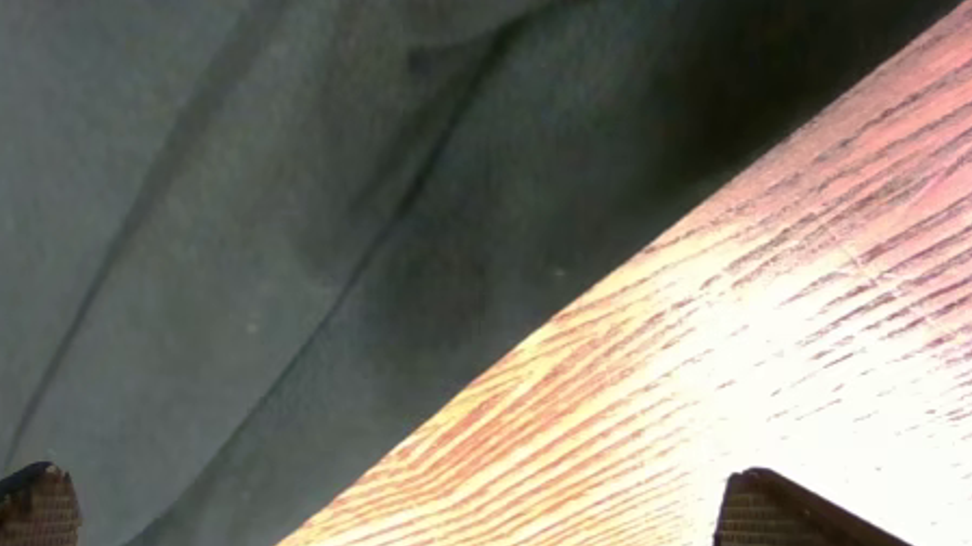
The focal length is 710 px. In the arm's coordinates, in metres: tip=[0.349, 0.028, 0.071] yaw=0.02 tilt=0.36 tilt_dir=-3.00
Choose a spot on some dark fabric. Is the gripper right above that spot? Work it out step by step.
Dark fabric: at (198, 137)
Going straight down, the gripper lands at: (519, 253)
Offset right in the image ≈ -0.086 m
Offset up in the image ≈ 0.017 m
Image right, in the arm's axes = (cos(yaw), sin(yaw)) = (cos(0.02), sin(0.02)) = (1.000, 0.020)
Image up, in the arm's axes = (-sin(yaw), cos(yaw)) = (-0.020, 1.000)
Move = offset right · image right + offset up · image up = -0.086 · (1.000, 0.020) + 0.017 · (-0.020, 1.000) = (-0.086, 0.015) m
Target = tip + move = (0.349, 0.028) + (-0.086, 0.015) = (0.263, 0.043) m
Distance to move = √((-0.086)² + 0.015²) = 0.087 m
Lined up (within 0.02 m)? 0.087 ≥ 0.02, so no
